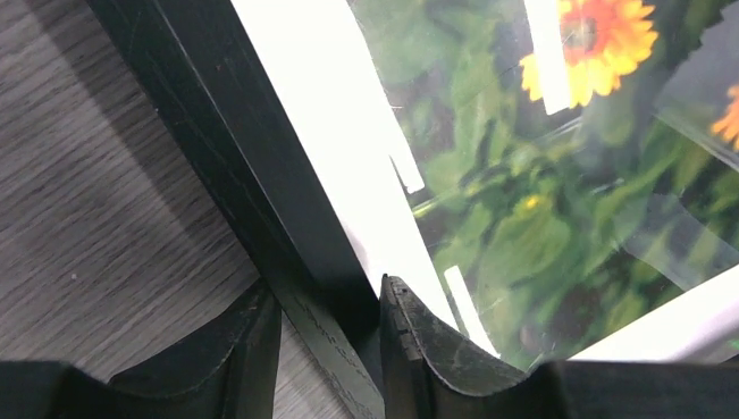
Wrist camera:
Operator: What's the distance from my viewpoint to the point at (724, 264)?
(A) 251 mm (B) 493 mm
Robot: A
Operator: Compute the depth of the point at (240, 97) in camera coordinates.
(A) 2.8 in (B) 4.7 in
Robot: B
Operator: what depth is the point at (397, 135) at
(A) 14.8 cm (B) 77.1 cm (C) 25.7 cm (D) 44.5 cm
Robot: A
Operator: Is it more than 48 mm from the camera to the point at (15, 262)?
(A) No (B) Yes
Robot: B
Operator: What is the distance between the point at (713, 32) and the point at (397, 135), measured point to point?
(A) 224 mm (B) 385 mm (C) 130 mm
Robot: C
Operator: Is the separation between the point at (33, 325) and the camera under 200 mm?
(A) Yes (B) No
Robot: A
